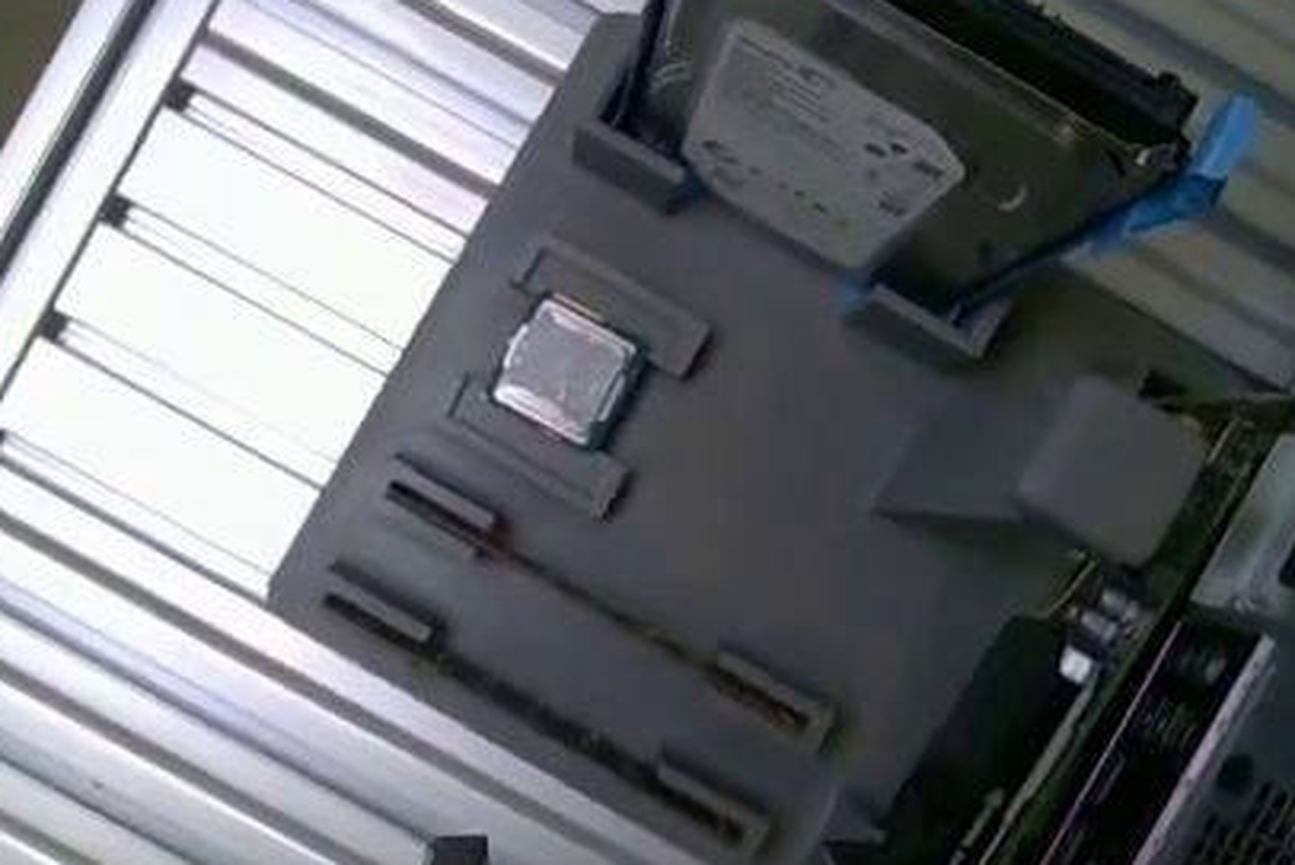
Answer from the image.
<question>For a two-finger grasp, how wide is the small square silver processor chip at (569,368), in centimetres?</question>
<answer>~3.4cm</answer>
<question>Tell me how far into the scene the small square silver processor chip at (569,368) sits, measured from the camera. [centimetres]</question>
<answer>~36.0cm</answer>
